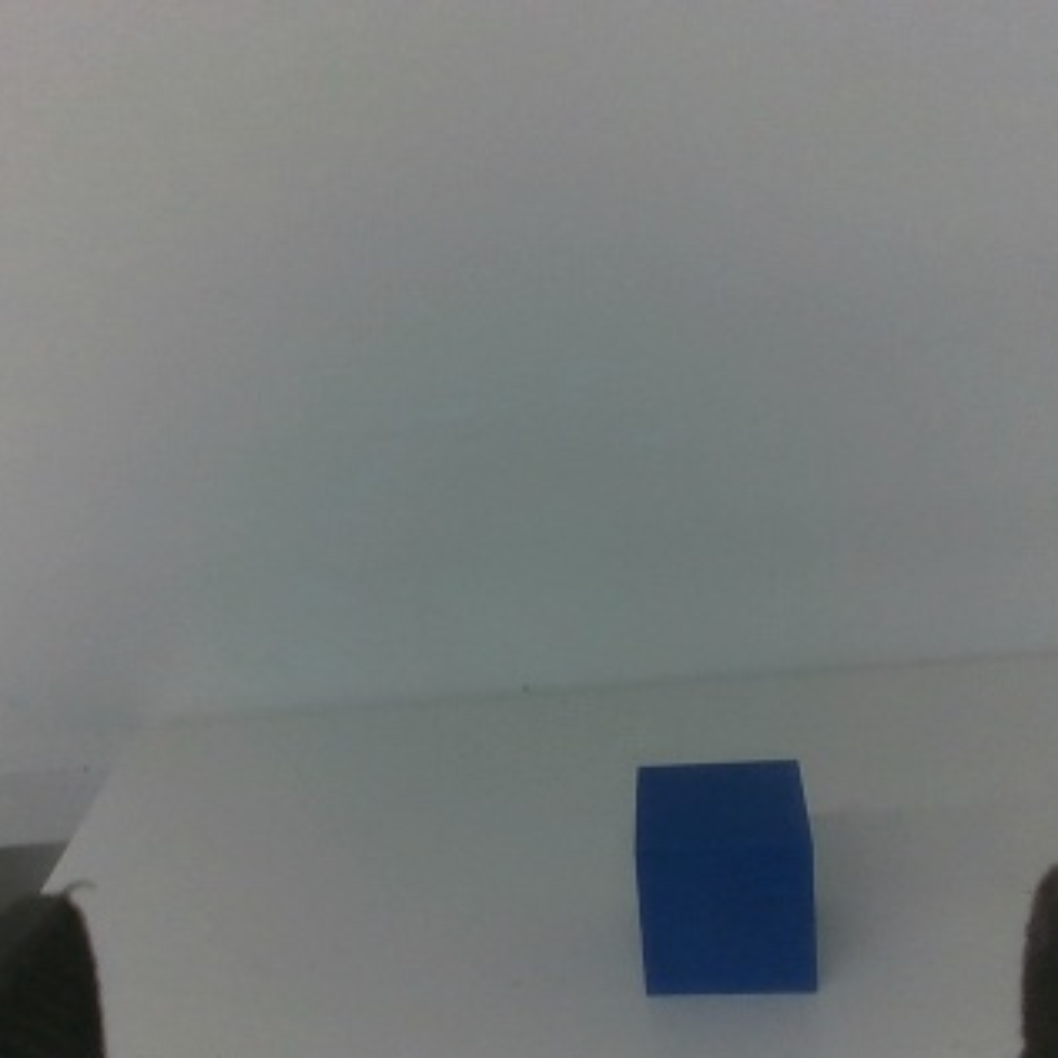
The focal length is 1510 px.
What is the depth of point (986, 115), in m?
0.552
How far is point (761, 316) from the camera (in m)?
0.584
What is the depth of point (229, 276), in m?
0.587
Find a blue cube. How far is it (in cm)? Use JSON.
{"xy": [724, 818], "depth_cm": 44.2}
